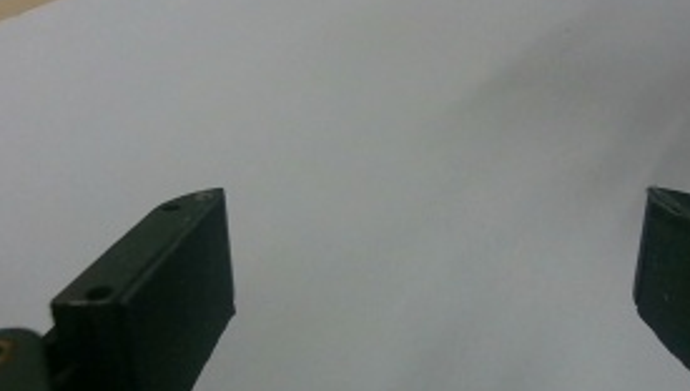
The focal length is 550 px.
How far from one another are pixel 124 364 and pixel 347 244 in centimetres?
17.8

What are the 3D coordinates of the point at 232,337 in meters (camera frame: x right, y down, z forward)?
(-0.043, 0.055, 0.217)

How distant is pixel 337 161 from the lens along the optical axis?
11.20 inches

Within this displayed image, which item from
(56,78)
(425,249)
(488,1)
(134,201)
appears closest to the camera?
(425,249)

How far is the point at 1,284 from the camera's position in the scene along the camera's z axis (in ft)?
0.794

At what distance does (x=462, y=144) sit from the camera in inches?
11.39

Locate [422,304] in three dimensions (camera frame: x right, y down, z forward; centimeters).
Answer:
(3.2, 4.4, 22.1)

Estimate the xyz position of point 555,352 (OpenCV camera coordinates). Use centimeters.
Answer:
(8.0, 6.0, 20.3)

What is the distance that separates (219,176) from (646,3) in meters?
0.338

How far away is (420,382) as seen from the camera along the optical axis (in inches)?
7.82

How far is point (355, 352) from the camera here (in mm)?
208

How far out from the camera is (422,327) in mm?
214

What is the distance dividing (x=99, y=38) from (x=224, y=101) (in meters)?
0.127

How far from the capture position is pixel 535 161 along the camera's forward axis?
0.276 m

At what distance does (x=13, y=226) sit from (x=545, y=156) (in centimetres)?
26.2

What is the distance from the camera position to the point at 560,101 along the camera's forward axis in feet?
1.021

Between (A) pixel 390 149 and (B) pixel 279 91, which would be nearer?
(A) pixel 390 149

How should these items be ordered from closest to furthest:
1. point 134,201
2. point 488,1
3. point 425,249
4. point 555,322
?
1. point 555,322
2. point 425,249
3. point 134,201
4. point 488,1

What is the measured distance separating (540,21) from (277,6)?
7.68 inches

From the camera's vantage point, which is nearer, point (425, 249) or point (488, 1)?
point (425, 249)

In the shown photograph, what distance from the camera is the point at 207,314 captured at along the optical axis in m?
0.091

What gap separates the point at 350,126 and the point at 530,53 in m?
0.139

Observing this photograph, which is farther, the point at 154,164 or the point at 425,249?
the point at 154,164
